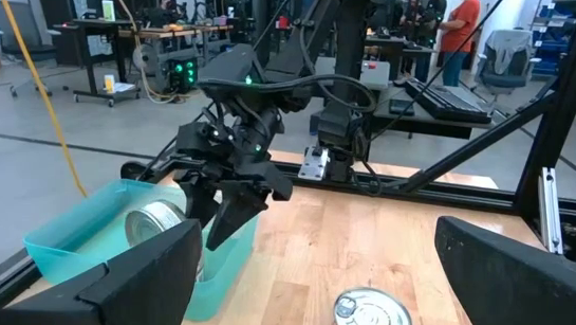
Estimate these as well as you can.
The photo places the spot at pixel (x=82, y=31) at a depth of 4.19 m.
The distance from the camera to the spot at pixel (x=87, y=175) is 2.56 m.
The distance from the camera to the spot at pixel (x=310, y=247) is 0.54 m.
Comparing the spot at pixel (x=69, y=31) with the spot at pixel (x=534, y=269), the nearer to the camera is the spot at pixel (x=534, y=269).
